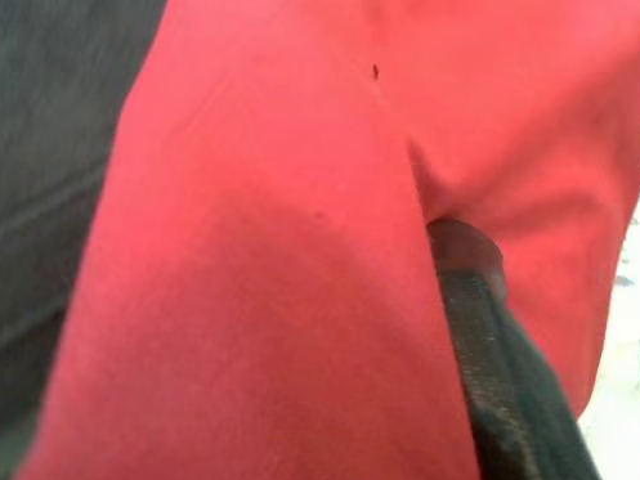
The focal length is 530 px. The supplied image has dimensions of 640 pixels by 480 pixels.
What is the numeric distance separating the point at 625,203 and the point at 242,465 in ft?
0.363

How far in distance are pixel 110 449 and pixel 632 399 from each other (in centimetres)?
78.0

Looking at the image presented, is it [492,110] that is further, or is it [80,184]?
[80,184]

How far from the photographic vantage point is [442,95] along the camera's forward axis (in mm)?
88

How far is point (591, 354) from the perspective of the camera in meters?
0.118

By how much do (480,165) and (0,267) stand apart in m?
0.132

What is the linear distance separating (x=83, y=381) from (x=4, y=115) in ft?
0.332

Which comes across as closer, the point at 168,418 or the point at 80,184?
the point at 168,418

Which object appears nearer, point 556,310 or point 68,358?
point 68,358

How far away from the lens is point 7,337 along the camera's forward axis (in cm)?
16.3

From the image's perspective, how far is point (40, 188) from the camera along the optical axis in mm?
147

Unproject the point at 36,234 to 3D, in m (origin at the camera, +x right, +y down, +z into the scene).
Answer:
(-0.079, -0.002, 0.151)

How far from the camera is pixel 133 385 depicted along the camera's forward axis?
0.068 m

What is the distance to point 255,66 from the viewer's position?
0.204 feet

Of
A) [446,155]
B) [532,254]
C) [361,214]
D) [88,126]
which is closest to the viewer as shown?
[361,214]

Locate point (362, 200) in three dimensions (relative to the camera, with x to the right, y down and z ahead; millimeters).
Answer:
(5, -5, 58)

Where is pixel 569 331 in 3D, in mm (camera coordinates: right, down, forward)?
(54, 20, 110)

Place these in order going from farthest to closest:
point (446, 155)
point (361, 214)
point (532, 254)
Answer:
point (532, 254)
point (446, 155)
point (361, 214)

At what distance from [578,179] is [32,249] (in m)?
0.144

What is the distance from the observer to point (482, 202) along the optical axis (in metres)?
0.090

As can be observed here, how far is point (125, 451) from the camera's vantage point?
6.4 centimetres

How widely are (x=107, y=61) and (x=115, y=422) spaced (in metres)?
0.120

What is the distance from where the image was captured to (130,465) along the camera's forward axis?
0.063 m
